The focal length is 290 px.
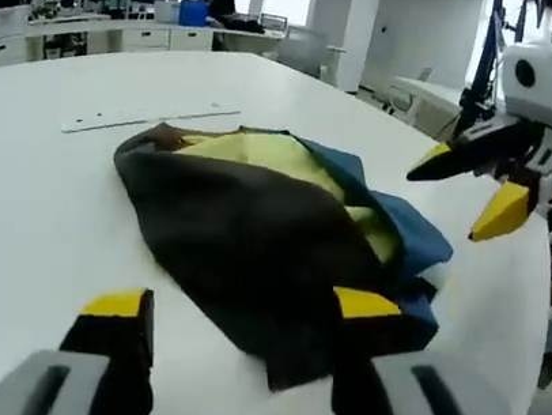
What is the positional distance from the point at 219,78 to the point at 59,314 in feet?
2.050

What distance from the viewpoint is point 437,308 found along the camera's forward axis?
8.26 inches

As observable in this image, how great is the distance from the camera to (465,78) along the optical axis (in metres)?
3.448

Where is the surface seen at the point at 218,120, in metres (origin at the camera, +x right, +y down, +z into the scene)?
(-0.087, -0.133, 0.418)

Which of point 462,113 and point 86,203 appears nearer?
point 86,203

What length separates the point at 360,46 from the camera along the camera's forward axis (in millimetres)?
3873

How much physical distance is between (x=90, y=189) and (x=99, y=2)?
5666mm

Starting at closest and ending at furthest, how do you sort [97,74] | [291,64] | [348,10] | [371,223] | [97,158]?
[371,223]
[97,158]
[97,74]
[291,64]
[348,10]

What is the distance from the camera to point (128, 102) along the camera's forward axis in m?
0.402

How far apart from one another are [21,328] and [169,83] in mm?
531

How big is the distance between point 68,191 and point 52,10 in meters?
5.049

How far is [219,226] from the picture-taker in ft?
0.597

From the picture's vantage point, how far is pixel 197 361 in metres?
0.143

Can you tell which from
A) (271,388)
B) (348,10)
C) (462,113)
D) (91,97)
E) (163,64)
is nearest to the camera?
(271,388)

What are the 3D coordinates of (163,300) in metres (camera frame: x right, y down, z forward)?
(-0.070, 0.061, 0.168)

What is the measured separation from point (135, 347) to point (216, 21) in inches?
112.21

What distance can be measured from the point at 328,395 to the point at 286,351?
1.54 inches

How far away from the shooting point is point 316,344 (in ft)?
0.528

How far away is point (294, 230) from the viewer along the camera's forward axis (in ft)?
0.581

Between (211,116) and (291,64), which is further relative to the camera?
(291,64)

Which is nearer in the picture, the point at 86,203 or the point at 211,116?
the point at 86,203

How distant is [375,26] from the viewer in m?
4.210

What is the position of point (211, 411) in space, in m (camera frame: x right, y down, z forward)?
(-0.029, 0.109, 0.121)
